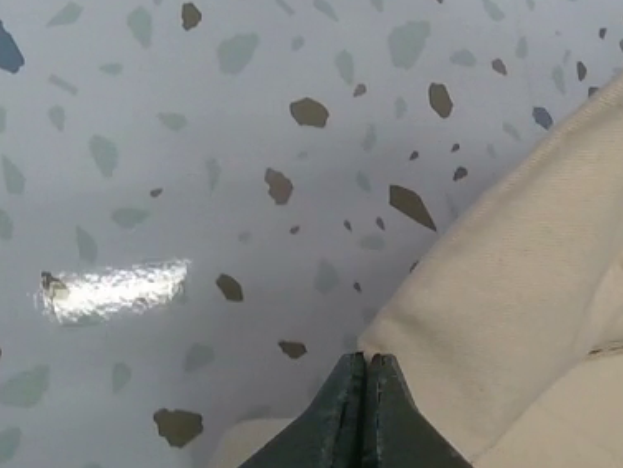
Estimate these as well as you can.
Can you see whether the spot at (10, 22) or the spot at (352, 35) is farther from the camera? the spot at (352, 35)
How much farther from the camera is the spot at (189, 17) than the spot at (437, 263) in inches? approx. 5.3 inches
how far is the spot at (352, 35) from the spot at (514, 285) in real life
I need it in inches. approx. 7.6 inches
